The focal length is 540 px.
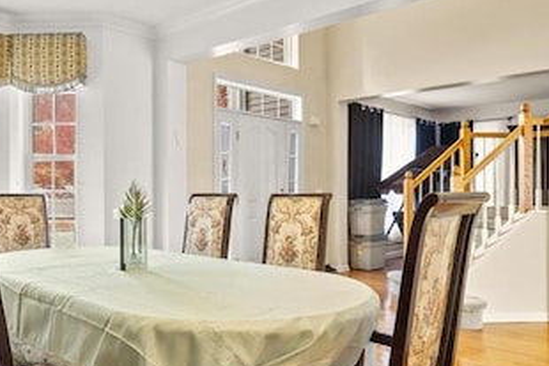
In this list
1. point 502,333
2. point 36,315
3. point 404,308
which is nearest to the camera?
point 404,308

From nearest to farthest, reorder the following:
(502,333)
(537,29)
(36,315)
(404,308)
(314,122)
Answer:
(404,308) < (36,315) < (502,333) < (537,29) < (314,122)

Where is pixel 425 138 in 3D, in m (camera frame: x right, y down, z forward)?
(2.61, -0.77, 9.72)

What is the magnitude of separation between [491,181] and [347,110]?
2.55 metres

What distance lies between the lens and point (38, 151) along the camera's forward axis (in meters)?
4.44

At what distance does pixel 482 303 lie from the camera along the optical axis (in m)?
4.29

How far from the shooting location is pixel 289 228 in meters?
2.88

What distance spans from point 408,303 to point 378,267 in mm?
6341

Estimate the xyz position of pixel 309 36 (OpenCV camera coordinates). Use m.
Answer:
(0.42, -1.90, 7.03)

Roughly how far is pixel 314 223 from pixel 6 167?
2.92 metres

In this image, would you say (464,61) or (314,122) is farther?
(314,122)

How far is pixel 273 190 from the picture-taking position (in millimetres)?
6736

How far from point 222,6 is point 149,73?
3.41 ft

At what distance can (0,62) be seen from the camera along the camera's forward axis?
4.20 metres

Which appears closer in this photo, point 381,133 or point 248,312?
point 248,312

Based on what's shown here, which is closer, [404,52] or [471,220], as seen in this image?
[471,220]

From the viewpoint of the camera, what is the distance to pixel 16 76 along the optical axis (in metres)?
4.26

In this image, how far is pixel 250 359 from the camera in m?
1.40

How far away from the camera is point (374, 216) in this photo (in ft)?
24.4

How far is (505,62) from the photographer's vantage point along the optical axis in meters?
5.82

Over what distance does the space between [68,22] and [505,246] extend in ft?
13.5

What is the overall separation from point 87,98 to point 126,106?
34 centimetres

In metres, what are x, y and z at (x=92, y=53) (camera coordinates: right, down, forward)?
(-1.55, -1.10, 4.46)
